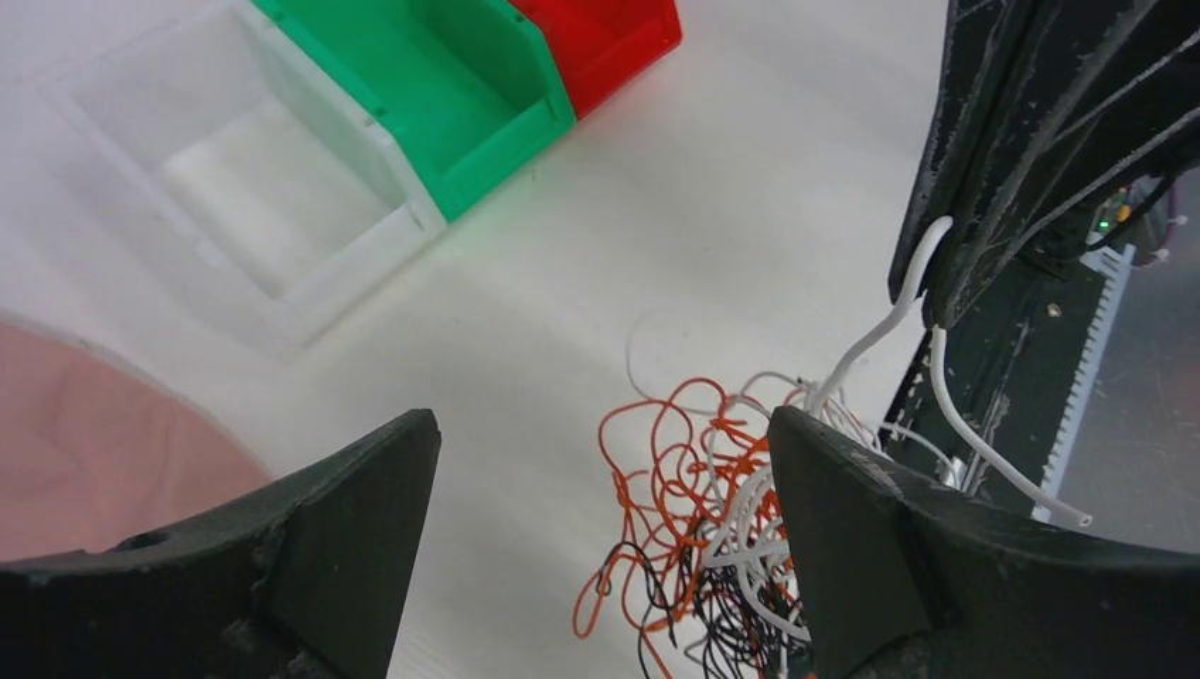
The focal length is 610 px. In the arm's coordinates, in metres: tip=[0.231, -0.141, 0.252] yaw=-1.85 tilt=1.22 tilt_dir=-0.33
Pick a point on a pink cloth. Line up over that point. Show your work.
Pink cloth: at (118, 463)
Spot straight below the gripper: (559, 498)
Gap right in the picture: about -0.240 m
Gap up in the picture: about 0.016 m
Picture right, in the arm's axes = (cos(yaw), sin(yaw)) = (cos(-1.85), sin(-1.85)) = (-0.276, -0.961)
Picture up, in the arm's axes = (-sin(yaw), cos(yaw)) = (0.961, -0.276)
Move = gap right * picture right + gap up * picture up = -0.240 * (-0.276, -0.961) + 0.016 * (0.961, -0.276) = (0.082, 0.226) m
New position = tip + move = (0.231, -0.141) + (0.082, 0.226) = (0.313, 0.085) m
Length of the move = sqrt(0.082^2 + 0.226^2) = 0.240 m
Lined up already (within 0.02 m)? 0.240 >= 0.02, so no
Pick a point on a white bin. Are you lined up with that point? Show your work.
White bin: at (272, 173)
Spot straight below the gripper: (559, 498)
Gap right in the picture: about -0.200 m
Gap up in the picture: about 0.213 m
Picture right, in the arm's axes = (cos(yaw), sin(yaw)) = (cos(-1.85), sin(-1.85)) = (-0.276, -0.961)
Picture up, in the arm's axes = (-sin(yaw), cos(yaw)) = (0.961, -0.276)
Move = gap right * picture right + gap up * picture up = -0.200 * (-0.276, -0.961) + 0.213 * (0.961, -0.276) = (0.260, 0.133) m
New position = tip + move = (0.231, -0.141) + (0.260, 0.133) = (0.491, -0.008) m
Length of the move = sqrt(0.260^2 + 0.133^2) = 0.292 m
Lined up (within 0.02 m)? 0.292 >= 0.02, so no
